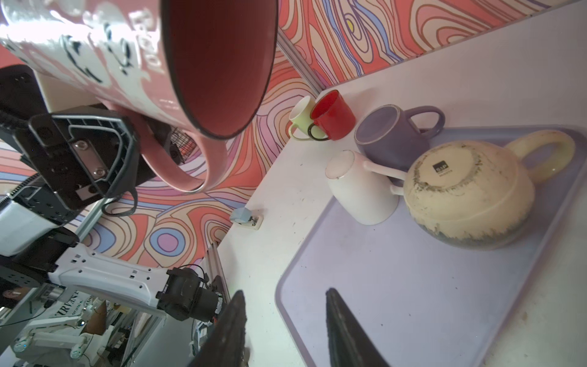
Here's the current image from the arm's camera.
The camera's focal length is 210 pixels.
Q: Of the two objects the purple mug seen at (390, 140) and the handle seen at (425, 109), which is at the greater distance from the gripper's fingertips?
A: the handle
Q: If the goal is to move the gripper toward the white mug seen at (365, 193), is the correct sideways direction left or right?
A: right
Q: left or right: which way does the pink mug seen at (166, 46) go to reach the white mug seen at (365, 193)?
A: right
Q: Along the horizontal axis, does the tray seen at (429, 294) sit right of the gripper?
A: yes
Q: In camera depth, does carrying the handle to the pink mug seen at (166, 46) take it farther from the lens or closer to the lens?
A: closer
Q: Which way, closer to the camera or farther from it, must the pink mug seen at (166, 46) be carried to arrive at the tray seen at (429, 294)?
A: farther
